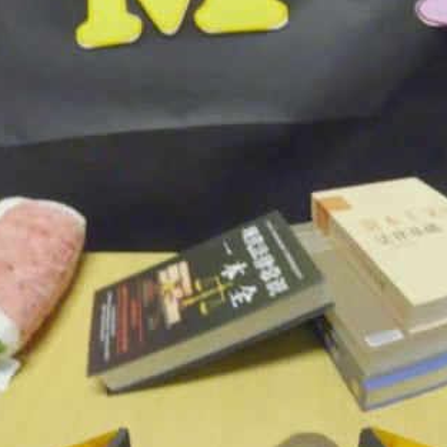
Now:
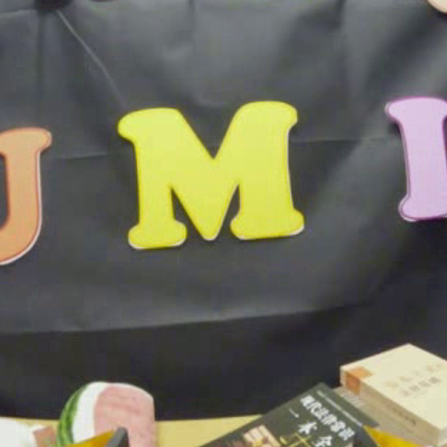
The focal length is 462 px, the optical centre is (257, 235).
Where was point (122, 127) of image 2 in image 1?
out of view
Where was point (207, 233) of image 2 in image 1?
[167, 26]
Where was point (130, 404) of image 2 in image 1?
[39, 224]
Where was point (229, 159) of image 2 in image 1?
out of view
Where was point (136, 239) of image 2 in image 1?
[85, 37]
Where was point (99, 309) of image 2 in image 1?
[42, 125]
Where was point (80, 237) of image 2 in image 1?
[27, 42]
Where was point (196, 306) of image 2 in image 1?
[149, 117]
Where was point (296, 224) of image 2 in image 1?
[277, 17]
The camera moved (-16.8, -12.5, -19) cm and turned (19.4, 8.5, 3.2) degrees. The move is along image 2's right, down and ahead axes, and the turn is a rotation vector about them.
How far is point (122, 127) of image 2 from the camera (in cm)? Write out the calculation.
In image 1: out of view, so can't triangulate
Depth by eye ≈ 86.4 cm
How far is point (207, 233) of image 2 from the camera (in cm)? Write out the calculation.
In image 1: (167, 26)
Lens distortion: too large to triangulate
Depth by eye ≈ 91.3 cm
